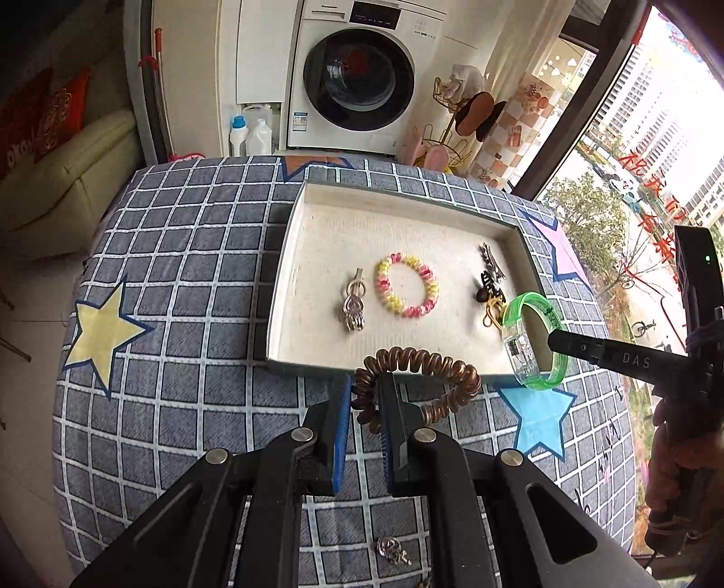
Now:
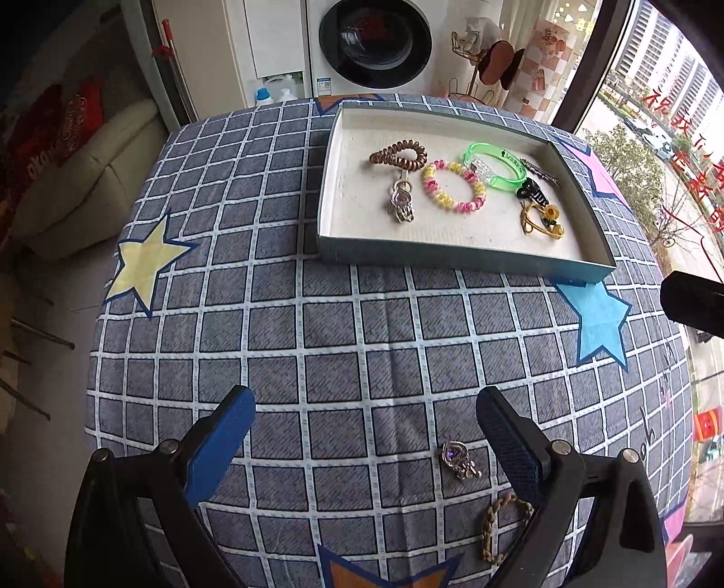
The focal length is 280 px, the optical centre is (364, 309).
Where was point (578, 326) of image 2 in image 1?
[517, 428]
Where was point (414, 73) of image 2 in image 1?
[392, 117]
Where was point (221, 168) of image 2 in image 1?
[178, 234]
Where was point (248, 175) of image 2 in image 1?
[203, 252]
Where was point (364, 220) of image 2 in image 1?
[314, 326]
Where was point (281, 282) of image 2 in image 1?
[231, 387]
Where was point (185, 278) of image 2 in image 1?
[140, 365]
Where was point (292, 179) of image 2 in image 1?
[246, 265]
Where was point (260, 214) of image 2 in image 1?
[213, 305]
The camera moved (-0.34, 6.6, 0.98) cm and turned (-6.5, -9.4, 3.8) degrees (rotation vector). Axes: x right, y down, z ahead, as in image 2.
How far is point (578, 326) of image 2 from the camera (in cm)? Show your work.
In image 1: (517, 428)
Lens distortion: too large to triangulate
Depth by eye ≈ 20.4 cm
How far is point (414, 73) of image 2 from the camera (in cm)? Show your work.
In image 1: (392, 117)
Lens distortion: too large to triangulate
Depth by eye ≈ 81.5 cm
